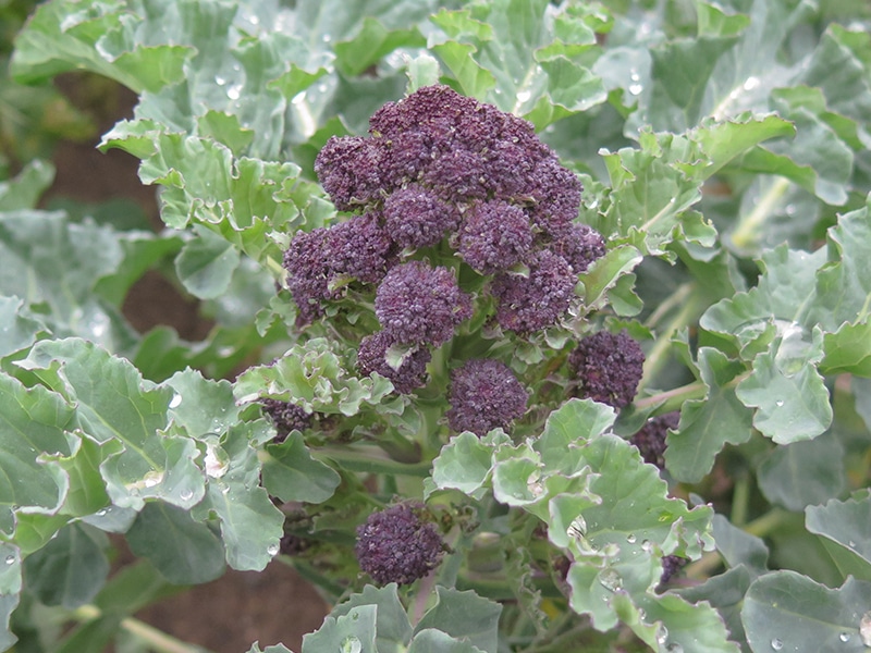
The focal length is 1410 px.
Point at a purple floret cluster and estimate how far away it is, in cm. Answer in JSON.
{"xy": [450, 206], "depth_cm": 49.6}
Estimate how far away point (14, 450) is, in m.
0.497
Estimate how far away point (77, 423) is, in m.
0.496
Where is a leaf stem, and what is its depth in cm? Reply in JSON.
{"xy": [758, 214], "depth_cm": 71.8}
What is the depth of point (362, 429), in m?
0.543
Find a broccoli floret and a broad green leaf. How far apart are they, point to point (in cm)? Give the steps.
Broccoli floret: pixel (420, 304), depth: about 48.2 cm
Broad green leaf: pixel (122, 421), depth: about 50.4 cm
Difference in the image plane: about 11.4 cm
Depth difference = 50.4 - 48.2 = 2.2 cm
Distance = sqrt(difference in the image plane^2 + depth difference^2) = sqrt(11.4^2 + 2.2^2) = 11.6 cm
